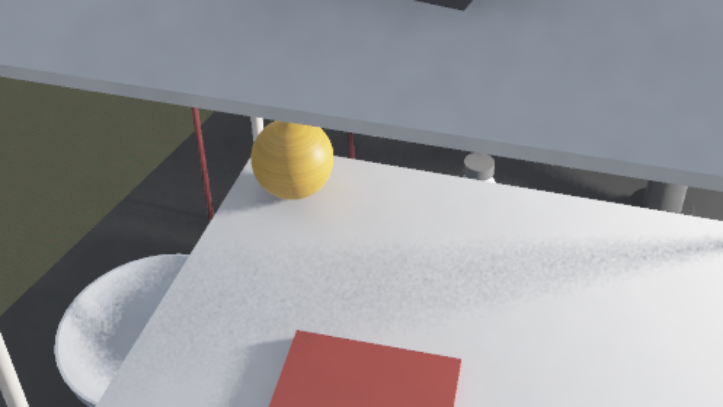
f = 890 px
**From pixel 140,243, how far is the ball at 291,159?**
0.48 metres.

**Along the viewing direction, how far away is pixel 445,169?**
1.15 metres.

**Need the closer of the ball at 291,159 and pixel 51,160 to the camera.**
The ball at 291,159.

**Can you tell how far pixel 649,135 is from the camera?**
0.26 metres.

